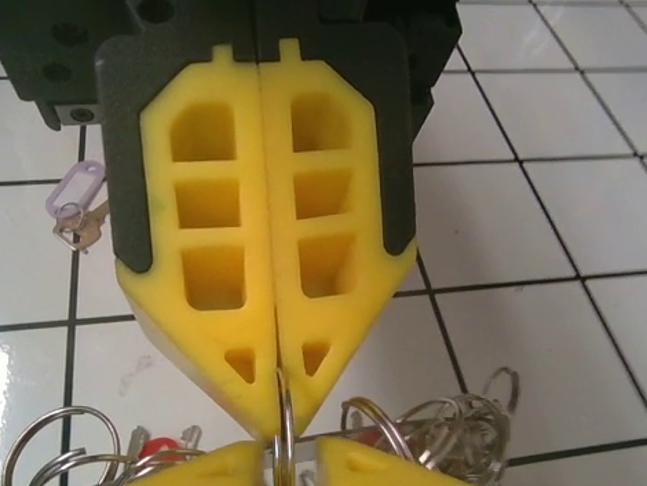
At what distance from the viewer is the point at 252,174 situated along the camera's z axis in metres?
0.089

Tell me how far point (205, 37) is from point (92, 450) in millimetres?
213

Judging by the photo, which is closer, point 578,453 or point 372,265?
point 372,265

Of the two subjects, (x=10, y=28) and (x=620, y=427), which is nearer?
(x=10, y=28)

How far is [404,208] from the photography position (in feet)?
0.314

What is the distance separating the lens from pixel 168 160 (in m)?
0.087

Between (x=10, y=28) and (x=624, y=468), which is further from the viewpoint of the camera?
(x=624, y=468)

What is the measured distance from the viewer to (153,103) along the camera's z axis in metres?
0.088

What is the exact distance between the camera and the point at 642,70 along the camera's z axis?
0.497 metres

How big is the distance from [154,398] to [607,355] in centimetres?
25.1

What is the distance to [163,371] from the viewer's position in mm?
265

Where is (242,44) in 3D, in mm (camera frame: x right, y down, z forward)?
(-14, -34, 93)

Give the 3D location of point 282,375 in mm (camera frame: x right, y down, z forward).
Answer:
(-7, 22, 88)

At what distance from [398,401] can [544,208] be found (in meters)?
0.183

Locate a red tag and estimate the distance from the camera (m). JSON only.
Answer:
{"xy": [158, 446], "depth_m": 0.243}

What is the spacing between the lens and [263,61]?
3.62 inches

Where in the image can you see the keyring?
(284,485)

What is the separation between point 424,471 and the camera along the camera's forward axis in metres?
0.076

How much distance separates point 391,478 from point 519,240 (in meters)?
0.309

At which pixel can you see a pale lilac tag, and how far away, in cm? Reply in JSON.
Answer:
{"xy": [77, 201], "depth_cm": 31.5}
